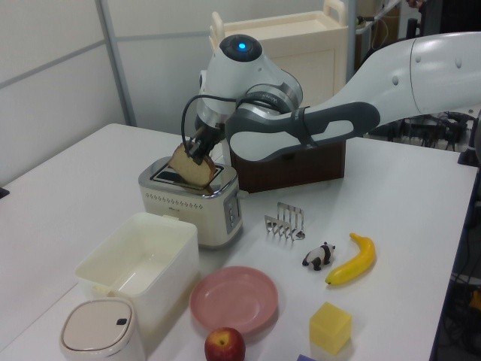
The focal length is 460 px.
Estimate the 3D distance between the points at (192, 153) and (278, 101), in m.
0.260
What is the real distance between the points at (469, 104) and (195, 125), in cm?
51.1
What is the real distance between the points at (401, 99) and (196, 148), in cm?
44.6
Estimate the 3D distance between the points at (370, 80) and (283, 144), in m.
0.166
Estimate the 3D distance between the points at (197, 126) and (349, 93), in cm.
36.3
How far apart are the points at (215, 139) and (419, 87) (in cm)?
43.1
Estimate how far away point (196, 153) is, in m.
0.956
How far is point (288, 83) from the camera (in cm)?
79.6
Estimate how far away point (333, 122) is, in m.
0.680
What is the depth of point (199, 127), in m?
0.925
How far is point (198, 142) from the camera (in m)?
0.957
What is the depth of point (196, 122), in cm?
93.5
